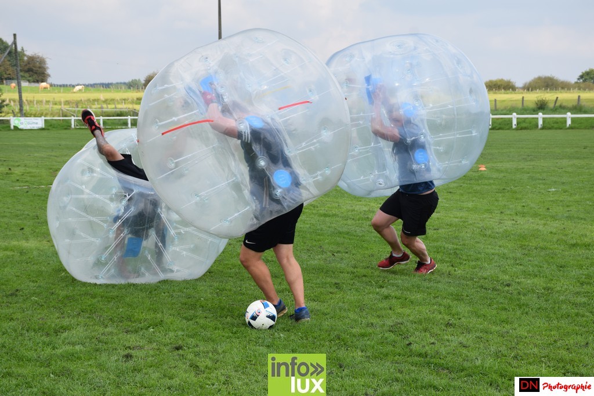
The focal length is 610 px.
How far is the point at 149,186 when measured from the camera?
5.95 meters

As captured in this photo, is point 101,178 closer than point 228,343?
No

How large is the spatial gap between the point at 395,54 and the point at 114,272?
346 centimetres

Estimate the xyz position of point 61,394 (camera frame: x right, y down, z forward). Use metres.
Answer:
(-1.46, 1.22, 3.75)

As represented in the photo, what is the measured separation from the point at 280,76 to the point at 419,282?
2.82 metres

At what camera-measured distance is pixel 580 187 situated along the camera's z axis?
1185 centimetres

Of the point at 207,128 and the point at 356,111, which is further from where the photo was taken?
the point at 356,111

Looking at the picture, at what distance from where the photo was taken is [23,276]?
634cm

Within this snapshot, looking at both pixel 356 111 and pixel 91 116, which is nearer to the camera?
pixel 356 111

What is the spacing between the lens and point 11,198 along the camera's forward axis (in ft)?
35.8

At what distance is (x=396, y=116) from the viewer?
17.9 feet

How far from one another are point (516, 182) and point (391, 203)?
7192 mm

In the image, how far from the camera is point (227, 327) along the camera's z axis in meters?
4.93

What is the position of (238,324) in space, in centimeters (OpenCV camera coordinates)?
(-49, 105, 502)

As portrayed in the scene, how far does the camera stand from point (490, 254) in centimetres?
721

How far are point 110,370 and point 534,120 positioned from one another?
3218 centimetres

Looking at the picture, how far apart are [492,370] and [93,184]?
401cm

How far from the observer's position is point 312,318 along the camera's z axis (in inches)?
202

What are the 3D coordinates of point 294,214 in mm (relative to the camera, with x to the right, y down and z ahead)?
(-17, 132, 4949)

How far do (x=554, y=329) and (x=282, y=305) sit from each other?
2.21 m

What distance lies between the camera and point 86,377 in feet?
13.0

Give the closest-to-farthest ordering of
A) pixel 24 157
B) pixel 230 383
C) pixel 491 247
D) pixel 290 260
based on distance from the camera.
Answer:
pixel 230 383
pixel 290 260
pixel 491 247
pixel 24 157

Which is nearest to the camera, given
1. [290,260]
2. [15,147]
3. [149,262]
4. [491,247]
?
[290,260]
